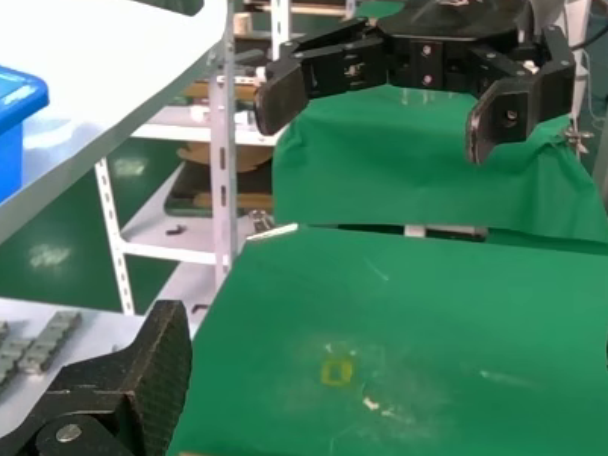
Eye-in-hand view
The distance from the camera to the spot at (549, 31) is 33.6 cm.
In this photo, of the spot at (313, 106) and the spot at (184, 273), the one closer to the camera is the spot at (313, 106).
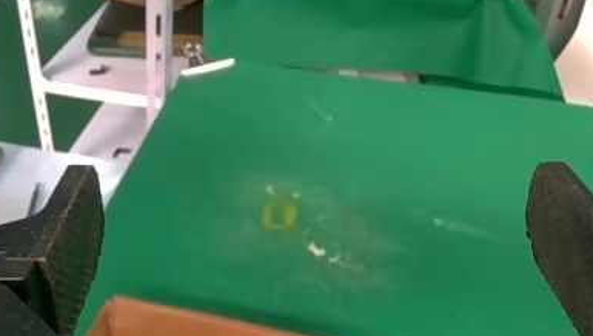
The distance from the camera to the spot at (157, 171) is 67.5 cm.
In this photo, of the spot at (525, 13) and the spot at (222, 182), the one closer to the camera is the spot at (222, 182).
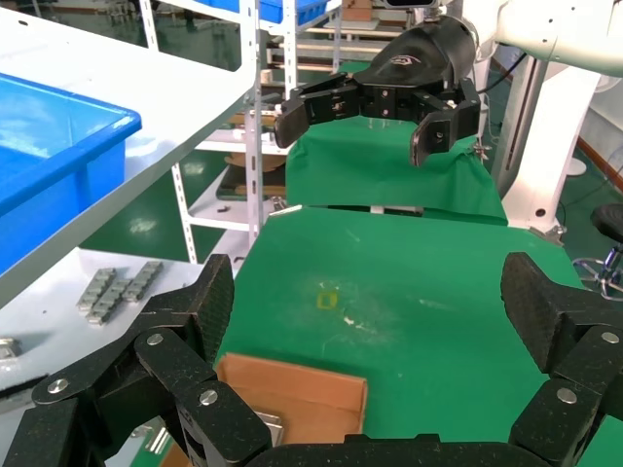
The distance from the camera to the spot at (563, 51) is 50.5 cm.
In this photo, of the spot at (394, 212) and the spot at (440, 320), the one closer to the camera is the spot at (440, 320).
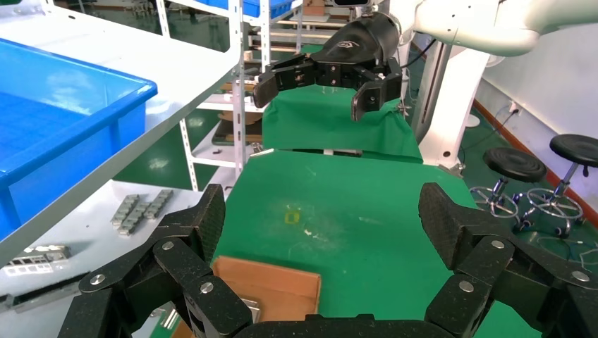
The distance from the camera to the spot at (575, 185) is 223.9 cm.
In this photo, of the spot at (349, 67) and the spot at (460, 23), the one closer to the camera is the spot at (349, 67).
